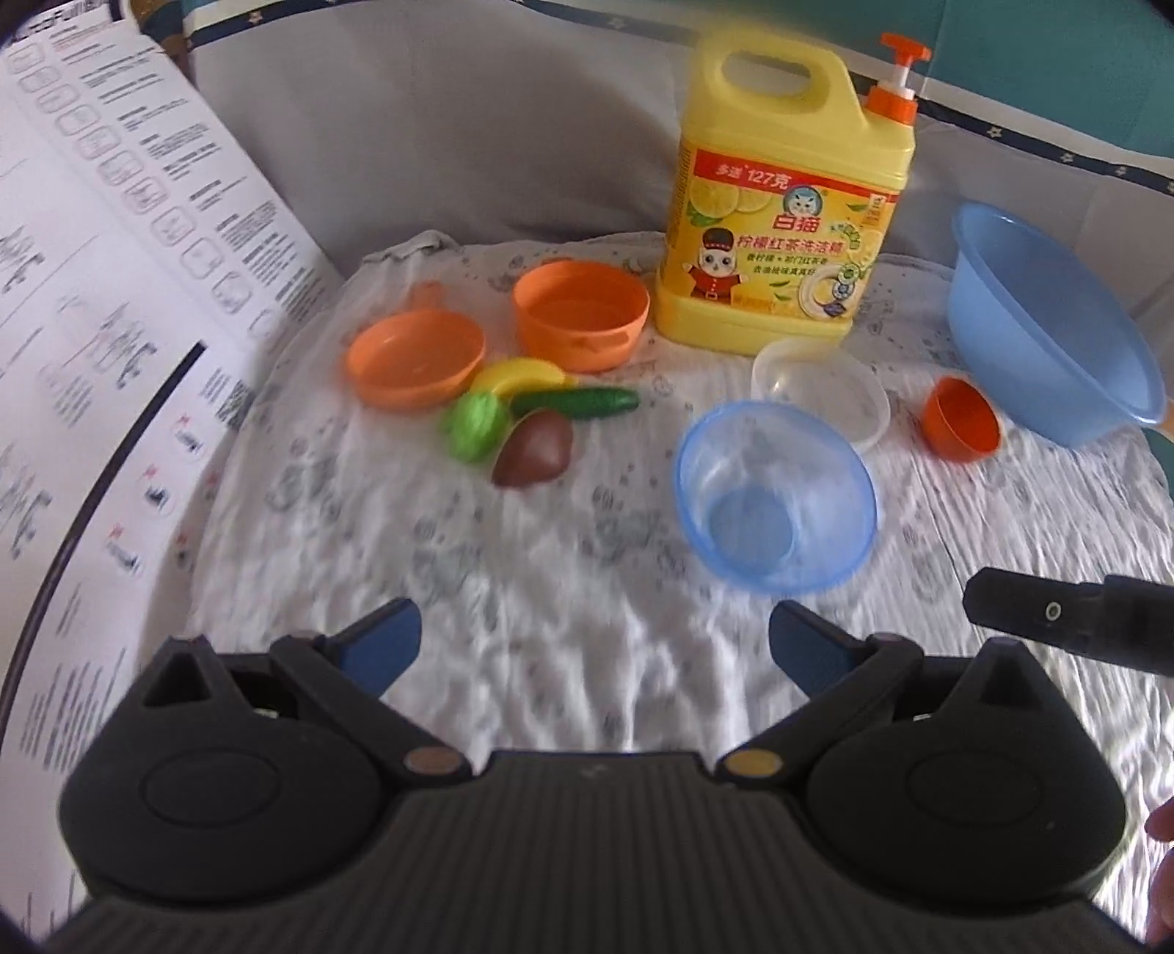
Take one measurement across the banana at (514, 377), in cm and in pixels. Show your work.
Real span ~ 5.7 cm
Endpoints: (468, 388), (558, 367)
Span in the image = sqrt((558 - 468)**2 + (388 - 367)**2) = 92 px
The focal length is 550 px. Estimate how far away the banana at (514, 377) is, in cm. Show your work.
Distance from the camera = focal length * real span / span in the image = 550 * 5.7 / 92 = 34.1 cm
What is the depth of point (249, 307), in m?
0.378
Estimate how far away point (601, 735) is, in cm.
21.4
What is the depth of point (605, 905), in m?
0.039
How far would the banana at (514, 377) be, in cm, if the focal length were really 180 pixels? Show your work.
Distance from the camera = focal length * real span / span in the image = 180 * 5.7 / 92 = 11.2 cm
